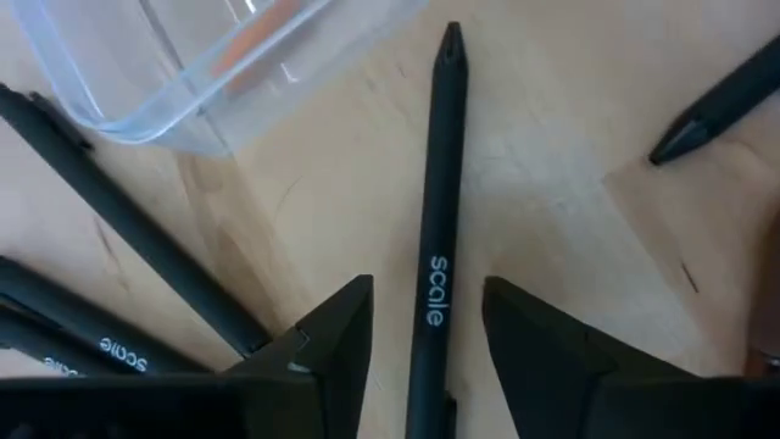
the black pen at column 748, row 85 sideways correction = 7.1 cm right
